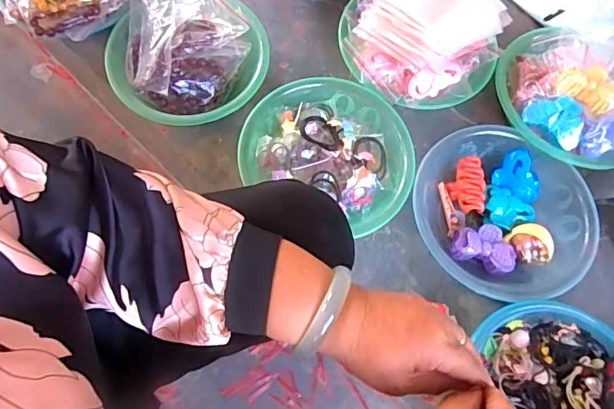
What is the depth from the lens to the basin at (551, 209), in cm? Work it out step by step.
Edge pixels: (412, 213), (598, 213)
Actual span across the view ≈ 25.8 cm
Span in pixels = 598 − 412 = 186 px
Focal length ≈ 460 px
Depth = focal length × actual span ÷ span in pixels = 460 × 25.8 ÷ 186 = 63.8 cm
